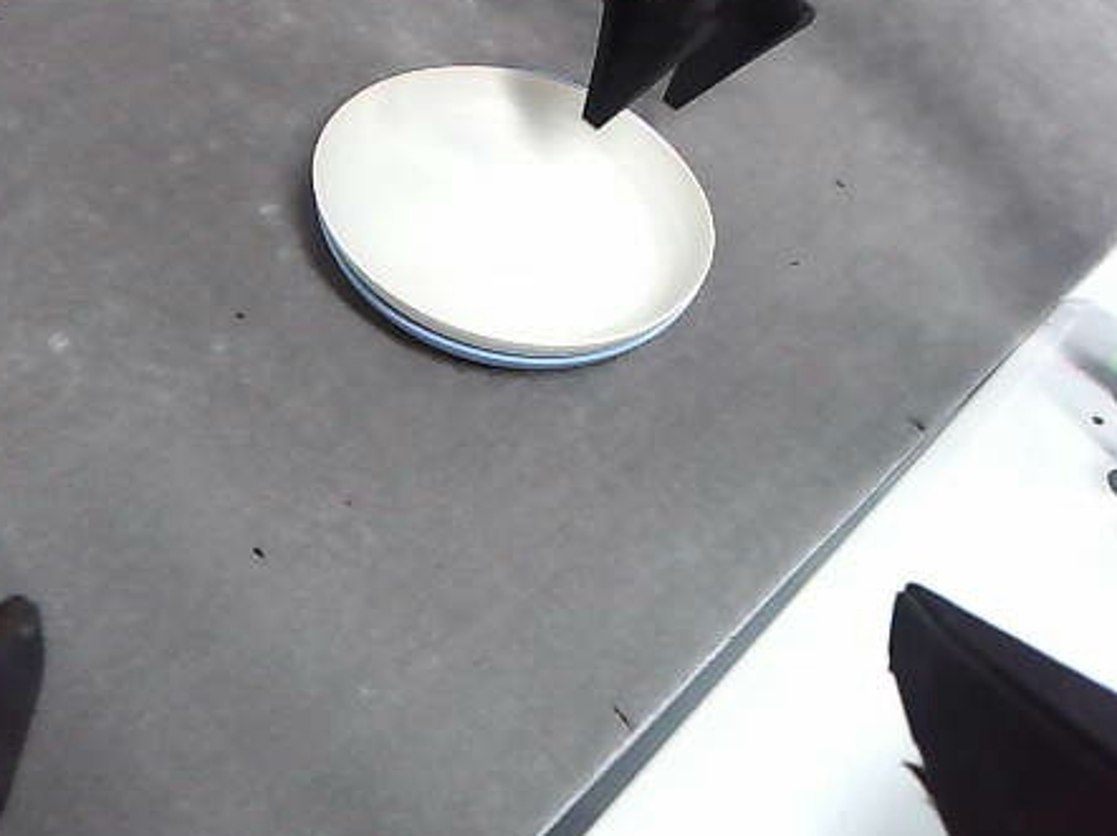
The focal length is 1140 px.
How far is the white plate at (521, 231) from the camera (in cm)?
55.9
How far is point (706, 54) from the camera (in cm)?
58.7
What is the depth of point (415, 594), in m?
0.465
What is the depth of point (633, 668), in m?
0.461
